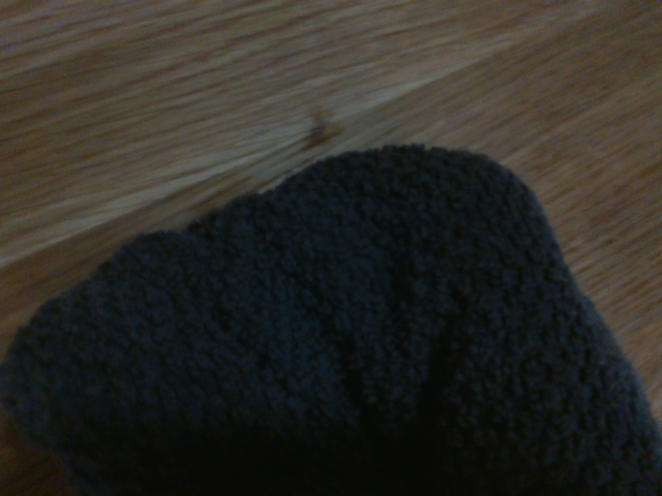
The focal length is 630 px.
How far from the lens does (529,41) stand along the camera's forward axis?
0.209m

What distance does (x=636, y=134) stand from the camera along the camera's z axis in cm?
21.0

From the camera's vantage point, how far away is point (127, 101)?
179 mm

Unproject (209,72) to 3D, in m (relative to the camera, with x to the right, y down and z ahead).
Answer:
(-0.036, -0.050, 0.186)

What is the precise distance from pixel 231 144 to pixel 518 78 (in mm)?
96

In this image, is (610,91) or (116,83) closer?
(116,83)

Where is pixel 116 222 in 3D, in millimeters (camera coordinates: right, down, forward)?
(-59, -5, 171)

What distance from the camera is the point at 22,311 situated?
16.3 cm

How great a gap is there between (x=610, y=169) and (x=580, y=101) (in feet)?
0.081

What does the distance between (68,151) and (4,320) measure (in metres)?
0.048

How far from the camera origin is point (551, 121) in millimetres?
205

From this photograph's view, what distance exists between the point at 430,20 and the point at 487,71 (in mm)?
25

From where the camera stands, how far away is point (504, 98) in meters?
0.203

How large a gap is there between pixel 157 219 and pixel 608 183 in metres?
0.141

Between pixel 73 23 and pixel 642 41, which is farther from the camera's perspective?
pixel 642 41

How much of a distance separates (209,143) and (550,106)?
110 millimetres

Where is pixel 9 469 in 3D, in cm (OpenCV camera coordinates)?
(-7.9, 5.6, 15.5)

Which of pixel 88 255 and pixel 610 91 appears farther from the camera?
pixel 610 91

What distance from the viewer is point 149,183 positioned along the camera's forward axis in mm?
175

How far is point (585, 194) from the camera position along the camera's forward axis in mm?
202

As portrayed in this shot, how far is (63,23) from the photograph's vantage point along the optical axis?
7.08 inches
